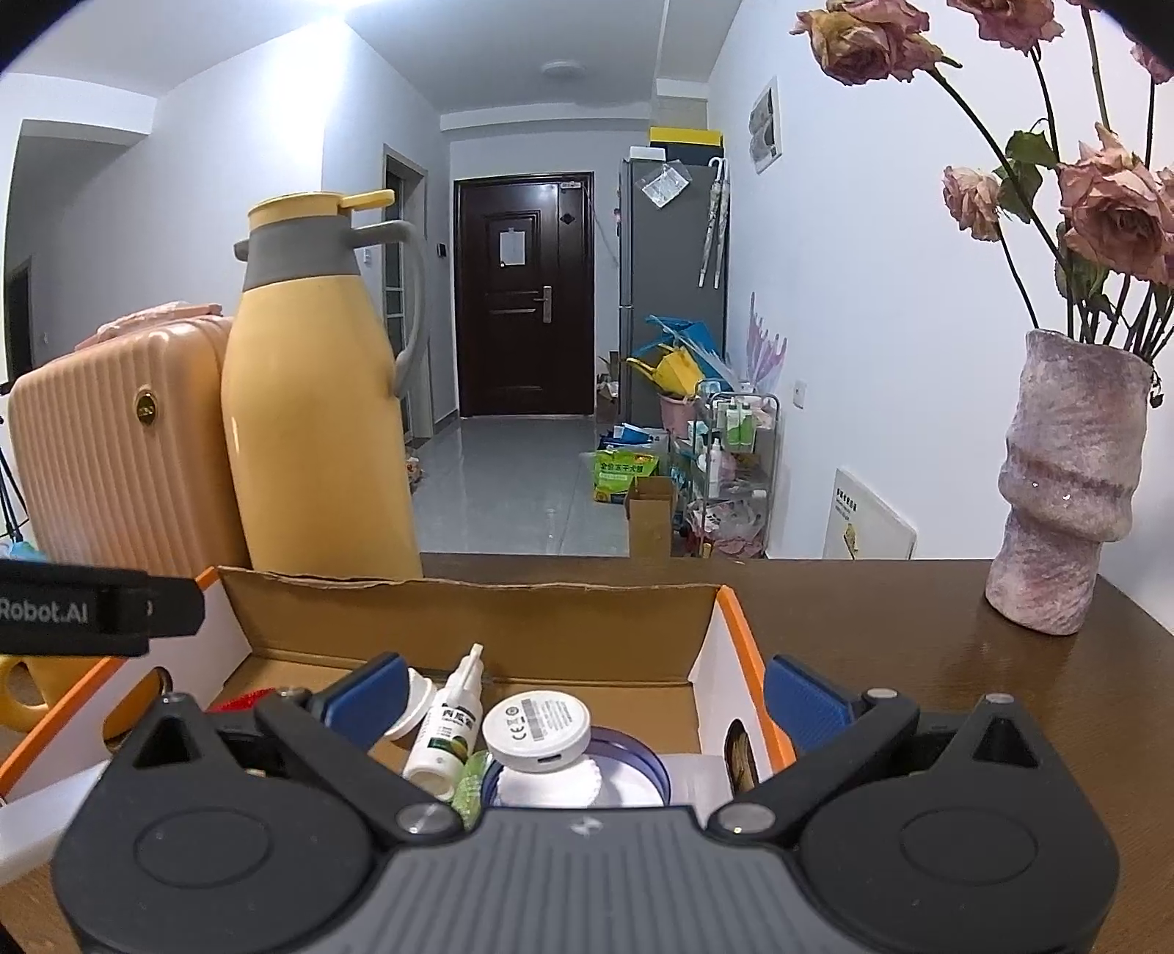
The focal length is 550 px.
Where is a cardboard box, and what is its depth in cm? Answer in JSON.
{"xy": [650, 505], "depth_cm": 204.4}
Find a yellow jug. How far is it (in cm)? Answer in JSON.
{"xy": [312, 389], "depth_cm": 31.8}
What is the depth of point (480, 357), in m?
4.457
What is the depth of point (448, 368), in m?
4.349
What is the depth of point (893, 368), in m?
1.014
